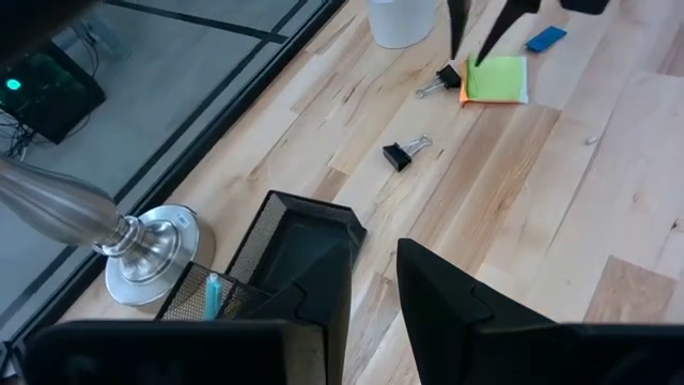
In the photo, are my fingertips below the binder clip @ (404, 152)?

yes

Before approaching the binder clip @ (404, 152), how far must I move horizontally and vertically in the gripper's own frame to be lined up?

right by 5.9 cm and down by 3.5 cm

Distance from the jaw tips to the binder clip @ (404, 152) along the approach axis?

30.5 cm

